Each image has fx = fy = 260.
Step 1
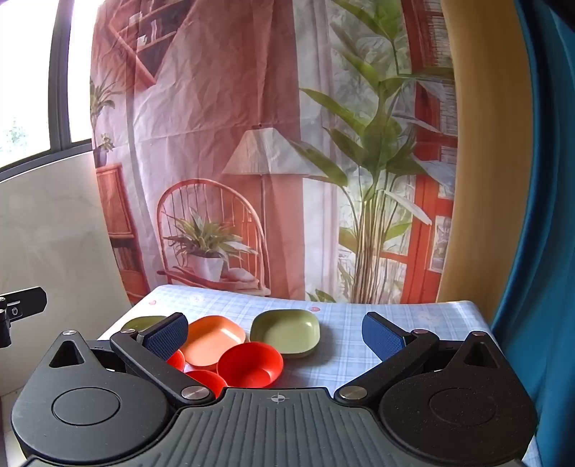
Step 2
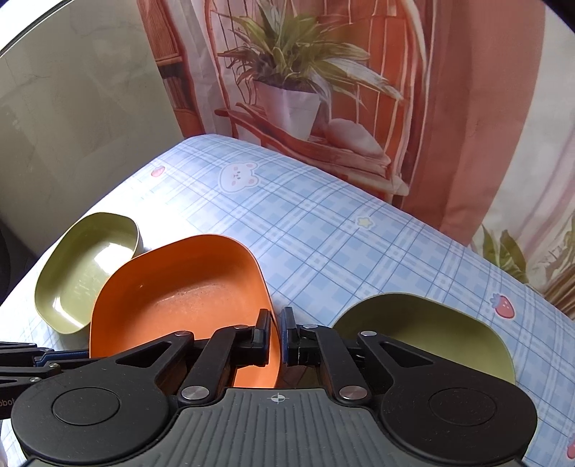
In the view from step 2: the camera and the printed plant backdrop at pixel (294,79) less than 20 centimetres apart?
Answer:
no
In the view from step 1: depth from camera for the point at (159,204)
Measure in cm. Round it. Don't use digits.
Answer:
eighty-five centimetres
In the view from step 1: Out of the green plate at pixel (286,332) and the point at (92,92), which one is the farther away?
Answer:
the point at (92,92)
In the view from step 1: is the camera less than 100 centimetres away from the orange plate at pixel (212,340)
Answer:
yes
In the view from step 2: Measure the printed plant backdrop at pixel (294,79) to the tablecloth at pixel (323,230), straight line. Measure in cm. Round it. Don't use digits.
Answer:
twenty-four centimetres
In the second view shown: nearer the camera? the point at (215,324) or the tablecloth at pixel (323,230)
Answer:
the point at (215,324)
